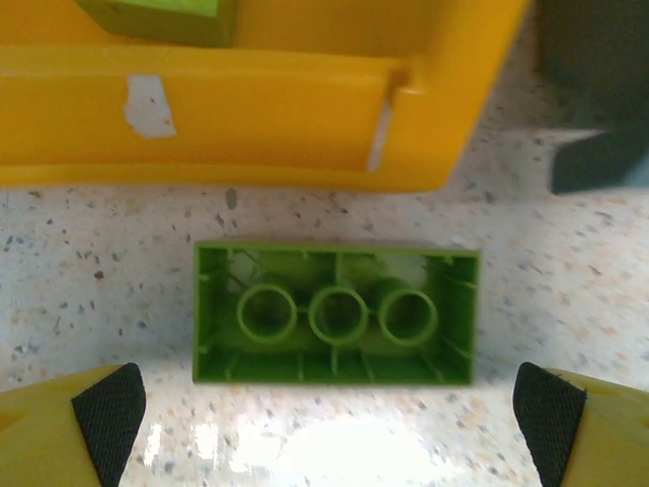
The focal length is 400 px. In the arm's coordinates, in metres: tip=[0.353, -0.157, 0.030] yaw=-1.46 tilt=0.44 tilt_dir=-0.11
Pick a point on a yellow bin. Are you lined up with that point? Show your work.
Yellow bin: at (332, 93)
Spot straight below the gripper: (329, 388)
Gap right in the image ≈ -0.002 m
Gap up in the image ≈ 0.060 m
Image right, in the arm's axes = (cos(yaw), sin(yaw)) = (cos(-1.46), sin(-1.46)) = (0.111, -0.994)
Image up, in the arm's axes = (-sin(yaw), cos(yaw)) = (0.994, 0.111)
Move = gap right * image right + gap up * image up = -0.002 * (0.111, -0.994) + 0.060 * (0.994, 0.111) = (0.059, 0.009) m
Goal = tip + move = (0.353, -0.157) + (0.059, 0.009) = (0.412, -0.148) m
Length of the move = sqrt(0.059^2 + 0.009^2) = 0.060 m
Lined up (within 0.02 m)? 0.060 >= 0.02, so no
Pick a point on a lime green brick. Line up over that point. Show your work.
Lime green brick: at (193, 22)
Spot straight below the gripper: (329, 388)
Gap right in the image ≈ -0.031 m
Gap up in the image ≈ 0.083 m
Image right, in the arm's axes = (cos(yaw), sin(yaw)) = (cos(-1.46), sin(-1.46)) = (0.111, -0.994)
Image up, in the arm's axes = (-sin(yaw), cos(yaw)) = (0.994, 0.111)
Move = gap right * image right + gap up * image up = -0.031 * (0.111, -0.994) + 0.083 * (0.994, 0.111) = (0.079, 0.040) m
Goal = tip + move = (0.353, -0.157) + (0.079, 0.040) = (0.432, -0.117) m
Length of the move = sqrt(0.079^2 + 0.040^2) = 0.089 m
Lined up to begin with (within 0.02 m)? 0.089 >= 0.02, so no
